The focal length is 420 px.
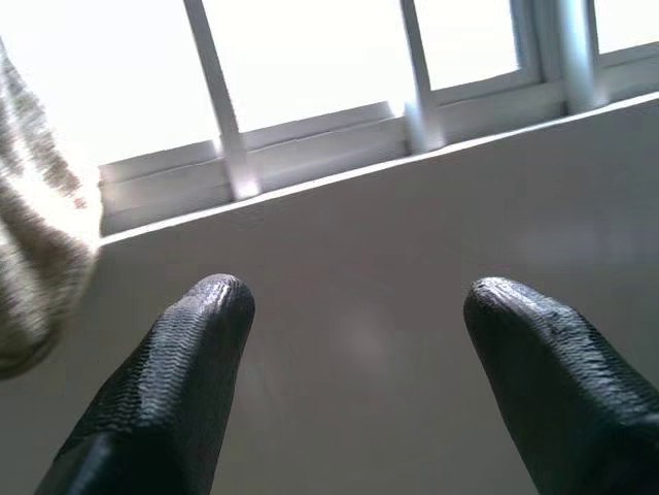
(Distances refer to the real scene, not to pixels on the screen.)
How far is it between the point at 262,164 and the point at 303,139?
0.04m

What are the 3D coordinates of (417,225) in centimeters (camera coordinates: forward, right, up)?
(30.0, 6.2, 1.5)

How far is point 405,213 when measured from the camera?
0.972ft

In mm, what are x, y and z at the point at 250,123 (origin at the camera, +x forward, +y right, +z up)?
(339, -65, 100)

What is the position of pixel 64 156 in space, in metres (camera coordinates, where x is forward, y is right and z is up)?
(0.250, -0.159, 0.054)

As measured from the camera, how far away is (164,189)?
1.065 feet

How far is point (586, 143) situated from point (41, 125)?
14.88 inches

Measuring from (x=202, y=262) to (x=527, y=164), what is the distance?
24.6cm

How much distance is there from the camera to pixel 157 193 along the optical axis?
1.061 ft

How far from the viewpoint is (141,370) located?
0.205ft

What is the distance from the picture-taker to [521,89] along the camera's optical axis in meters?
0.39

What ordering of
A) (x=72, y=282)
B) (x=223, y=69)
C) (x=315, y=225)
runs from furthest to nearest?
(x=223, y=69)
(x=315, y=225)
(x=72, y=282)

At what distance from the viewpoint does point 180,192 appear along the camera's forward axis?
1.073ft

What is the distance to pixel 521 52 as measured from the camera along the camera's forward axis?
1.318 ft

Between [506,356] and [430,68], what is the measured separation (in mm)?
359

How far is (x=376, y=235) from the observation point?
29.3cm

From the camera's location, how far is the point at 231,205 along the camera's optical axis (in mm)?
274

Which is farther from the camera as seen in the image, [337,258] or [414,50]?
[414,50]

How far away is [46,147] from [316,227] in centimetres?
16.4

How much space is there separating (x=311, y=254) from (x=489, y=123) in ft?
0.73

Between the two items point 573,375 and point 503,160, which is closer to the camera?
point 573,375

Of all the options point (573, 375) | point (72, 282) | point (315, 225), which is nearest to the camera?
point (573, 375)
